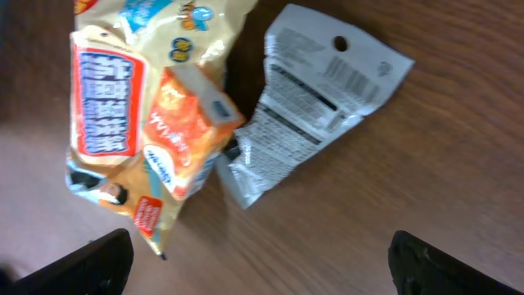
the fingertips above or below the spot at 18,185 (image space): below
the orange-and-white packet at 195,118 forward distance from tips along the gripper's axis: 6.4 cm
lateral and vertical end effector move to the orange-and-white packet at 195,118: 3.5 cm to the left / 2.6 cm up
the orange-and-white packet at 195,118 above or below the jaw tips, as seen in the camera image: above
